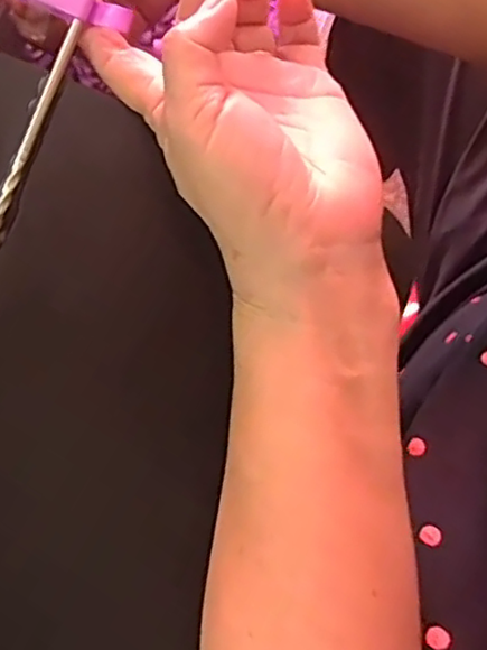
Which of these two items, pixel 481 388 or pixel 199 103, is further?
pixel 481 388

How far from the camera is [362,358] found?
0.841 ft

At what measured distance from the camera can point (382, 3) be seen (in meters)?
0.34

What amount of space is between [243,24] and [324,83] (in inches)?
1.71

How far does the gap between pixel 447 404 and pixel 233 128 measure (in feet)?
0.73

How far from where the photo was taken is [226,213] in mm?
239

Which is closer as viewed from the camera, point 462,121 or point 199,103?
point 199,103

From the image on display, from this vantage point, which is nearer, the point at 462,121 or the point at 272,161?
the point at 272,161

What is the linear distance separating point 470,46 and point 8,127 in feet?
0.78

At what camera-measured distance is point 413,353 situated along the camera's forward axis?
0.50 metres

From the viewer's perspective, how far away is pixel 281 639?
0.831ft

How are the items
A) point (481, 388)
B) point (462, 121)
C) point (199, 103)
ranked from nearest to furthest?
1. point (199, 103)
2. point (481, 388)
3. point (462, 121)

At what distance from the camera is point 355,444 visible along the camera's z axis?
0.26m

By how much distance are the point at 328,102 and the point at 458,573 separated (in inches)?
8.22

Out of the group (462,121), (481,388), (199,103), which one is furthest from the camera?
(462,121)

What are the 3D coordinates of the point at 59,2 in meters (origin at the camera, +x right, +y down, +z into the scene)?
(-0.075, -0.132, 0.265)

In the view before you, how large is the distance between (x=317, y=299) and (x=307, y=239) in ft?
0.07

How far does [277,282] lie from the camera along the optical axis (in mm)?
244

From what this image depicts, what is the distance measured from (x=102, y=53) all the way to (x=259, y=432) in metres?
0.16

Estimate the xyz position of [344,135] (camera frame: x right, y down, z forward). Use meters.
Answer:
(0.038, -0.072, 0.262)

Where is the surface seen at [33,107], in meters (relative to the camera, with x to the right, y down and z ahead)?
(-0.087, -0.089, 0.272)

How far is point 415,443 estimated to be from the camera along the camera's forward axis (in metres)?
0.40

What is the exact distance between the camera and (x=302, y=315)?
0.24m
